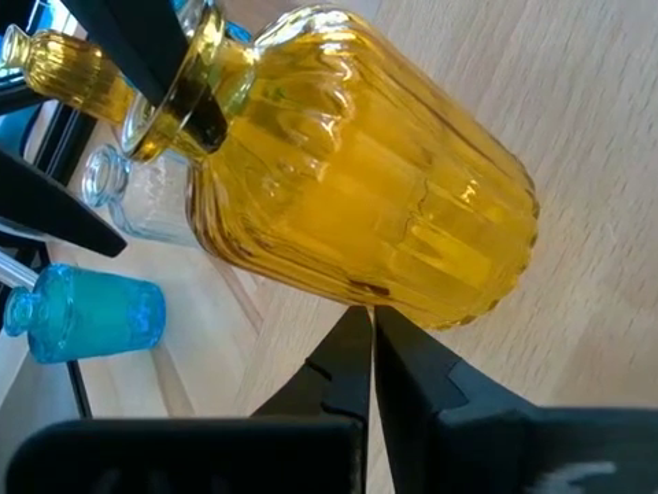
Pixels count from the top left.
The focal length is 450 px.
What's the z-distance of pixel 140,222 from the camera, in cm? A rough figure will do.

25 cm

How far off is pixel 0,316 from pixel 392,124, in cm? A rough figure will do.

71 cm

From this vantage point, how far off is pixel 170,404, in cm? A rough figure will do.

33 cm

In this image, is pixel 392,124 over 6.3 cm away from the camera? Answer yes or no.

yes

Estimate the real-world distance between pixel 188,314 and pixel 621,126. Report lengths in cm. A rough figure will do.

29 cm

What margin of depth does pixel 188,314 have over pixel 621,126, in cm? A rough figure will do.

20 cm

Could you figure out which of pixel 0,316 and pixel 300,174 is farther away?

pixel 0,316

